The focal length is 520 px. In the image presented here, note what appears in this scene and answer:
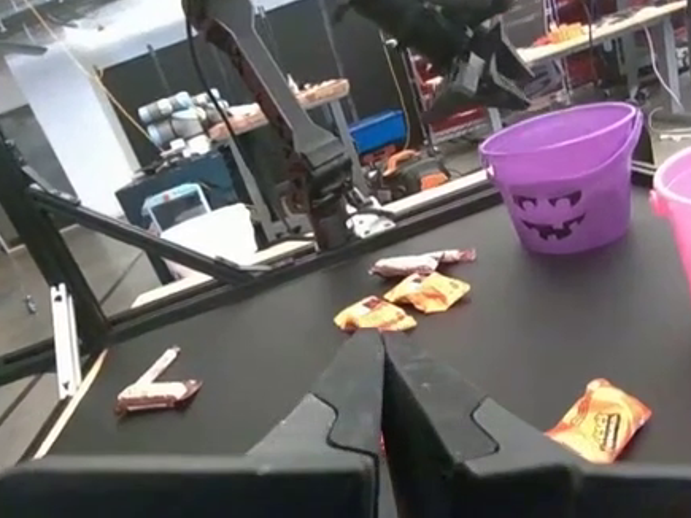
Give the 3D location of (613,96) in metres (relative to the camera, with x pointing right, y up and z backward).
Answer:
(1.957, 1.188, -3.756)

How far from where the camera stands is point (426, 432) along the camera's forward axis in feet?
0.231

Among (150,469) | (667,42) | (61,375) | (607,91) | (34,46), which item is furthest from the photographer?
(34,46)

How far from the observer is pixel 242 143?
2.805 metres

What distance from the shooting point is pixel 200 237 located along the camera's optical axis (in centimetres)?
225.1

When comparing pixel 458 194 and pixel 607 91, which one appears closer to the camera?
pixel 458 194

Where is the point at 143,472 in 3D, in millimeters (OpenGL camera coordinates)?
(-14, -14, -34)

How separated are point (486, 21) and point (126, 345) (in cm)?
59.0

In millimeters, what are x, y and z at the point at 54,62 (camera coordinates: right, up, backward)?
(-2610, 1760, -4508)

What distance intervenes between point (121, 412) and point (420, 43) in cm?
47.4

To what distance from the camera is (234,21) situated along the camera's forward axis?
0.651 meters

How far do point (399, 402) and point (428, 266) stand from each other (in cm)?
49.6

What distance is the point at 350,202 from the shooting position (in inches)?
29.52

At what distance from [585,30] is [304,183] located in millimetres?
3437

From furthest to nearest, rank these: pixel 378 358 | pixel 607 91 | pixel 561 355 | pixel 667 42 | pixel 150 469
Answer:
pixel 607 91
pixel 667 42
pixel 561 355
pixel 378 358
pixel 150 469

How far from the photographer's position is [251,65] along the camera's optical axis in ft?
2.163

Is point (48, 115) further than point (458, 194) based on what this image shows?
Yes

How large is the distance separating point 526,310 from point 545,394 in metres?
0.113

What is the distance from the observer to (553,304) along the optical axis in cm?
44.9

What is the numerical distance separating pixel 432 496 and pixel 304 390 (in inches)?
15.60

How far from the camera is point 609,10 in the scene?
359.4cm

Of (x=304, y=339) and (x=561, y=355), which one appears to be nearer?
(x=561, y=355)

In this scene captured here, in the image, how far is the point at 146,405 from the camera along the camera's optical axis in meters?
0.505
